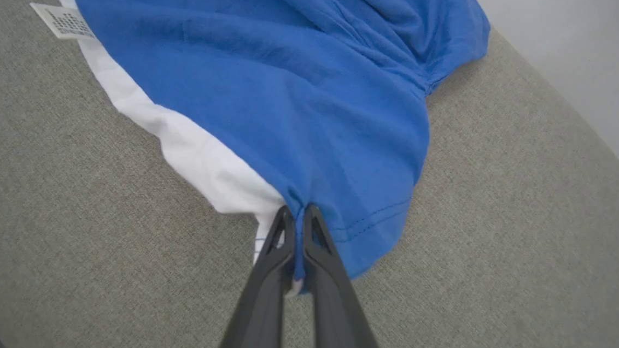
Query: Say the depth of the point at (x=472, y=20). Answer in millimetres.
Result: Its depth is about 208 mm.
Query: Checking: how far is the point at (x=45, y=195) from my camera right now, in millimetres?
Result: It's roughly 151 mm from the lens.
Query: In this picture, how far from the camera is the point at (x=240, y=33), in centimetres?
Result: It's about 16.7 cm away.
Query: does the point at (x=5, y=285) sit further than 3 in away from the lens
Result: yes
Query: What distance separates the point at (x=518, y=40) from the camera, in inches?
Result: 15.1 in from the camera.
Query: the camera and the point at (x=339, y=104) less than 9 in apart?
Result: yes
